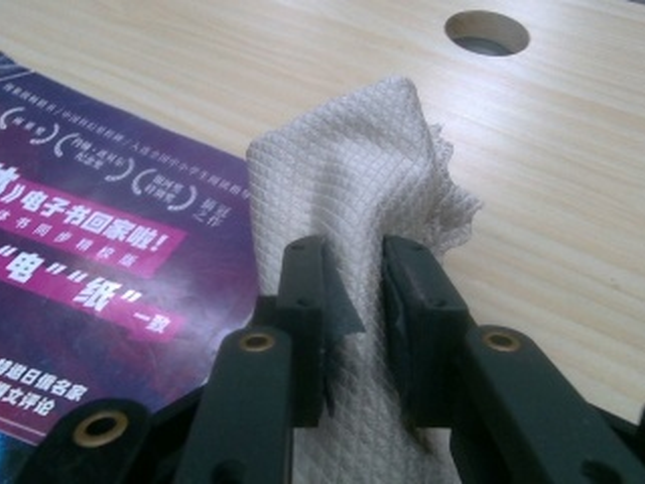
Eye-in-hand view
What depth does the camera see the white waffle-weave cloth at x=359, y=202 at?
=> 9.0 cm.
In the actual world, the point at x=216, y=122 is how far from the white waffle-weave cloth at x=359, y=202?
=> 14.2 cm.
Could you estimate how far the point at x=79, y=91 is from the camera?
=> 21.9 cm.
The point at x=216, y=122 is how far from the camera?
=> 20.9 cm.
If I drew a straight line from the point at x=99, y=77 to the point at x=79, y=91, how long would it be?
=> 1.3 cm.
Find which of the point at x=329, y=180 and the point at x=420, y=63 lies farther from the camera.
=> The point at x=420, y=63.
I'm trying to tell which is farther from the camera, the point at x=99, y=77 or the point at x=111, y=295.
=> The point at x=99, y=77.
